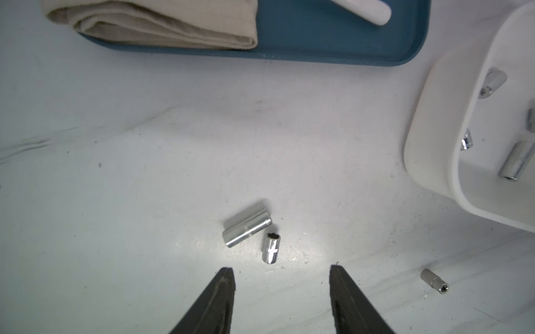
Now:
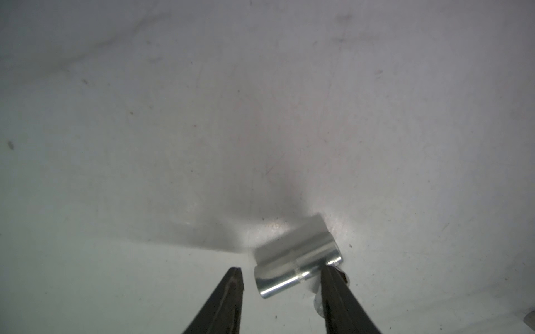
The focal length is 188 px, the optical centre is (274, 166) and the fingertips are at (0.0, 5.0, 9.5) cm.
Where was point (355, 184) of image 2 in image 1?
[277, 179]
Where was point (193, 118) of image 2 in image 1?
[190, 148]
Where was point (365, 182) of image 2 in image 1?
[282, 178]
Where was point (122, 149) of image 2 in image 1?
[153, 165]
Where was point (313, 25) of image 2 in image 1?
[245, 105]
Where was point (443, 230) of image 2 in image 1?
[338, 207]
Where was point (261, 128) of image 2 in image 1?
[223, 151]
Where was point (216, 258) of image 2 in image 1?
[201, 227]
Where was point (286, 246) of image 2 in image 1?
[241, 218]
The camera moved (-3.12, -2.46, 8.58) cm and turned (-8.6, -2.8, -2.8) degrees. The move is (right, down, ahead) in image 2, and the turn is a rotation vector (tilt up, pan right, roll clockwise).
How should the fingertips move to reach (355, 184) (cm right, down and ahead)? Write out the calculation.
Same point in image 1: (277, 179)
Lens distortion: small
Without the rotation = (277, 179) rotated by (8.6, 2.8, 2.8) degrees = (286, 151)
Disparity in x = 286 - 355 = -69 px
Pixels from centre = 286 - 274 = 12 px
Depth = (focal length * move right - pixels from centre * move ahead) / disparity = (188 * (-3.12) - 12 * 8.58) / (-69) = (-586.56 - 102.96) / (-69) = -689.52 / (-69) = 10.0 cm
Right of the camera = (x - centre x) * depth / focal length = (355 - 274) * 10.0 / 188 = 4.3 cm
Down from the camera = (y - centre y) * depth / focal length = (184 - 166) * 10.0 / 188 = 1.0 cm
From the fingertips = (right, down, depth) - fingertips = (4.3, 1.0, 10.0) - (0.0, 5.0, 9.5) = (4.3, -4.0, 0.5) cm
Between the fingers? no
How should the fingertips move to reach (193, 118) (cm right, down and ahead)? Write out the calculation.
Same point in image 1: (190, 148)
Lens distortion: small
Without the rotation = (190, 148) rotated by (8.6, 2.8, 2.8) degrees = (200, 116)
Disparity in x = 200 - 193 = 7 px, too small to triangulate
Estimated depth ~ 8.1 cm
Right of the camera = (x - centre x) * depth / focal length = (193 - 274) * 8.1 / 188 = -3.5 cm
Down from the camera = (y - centre y) * depth / focal length = (118 - 166) * 8.1 / 188 = -2.1 cm
From the fingertips = (right, down, depth) - fingertips = (-3.5, -2.1, 8.1) - (0.0, 5.0, 9.5) = (-3.5, -7.1, -1.4) cm
Between the fingers? no
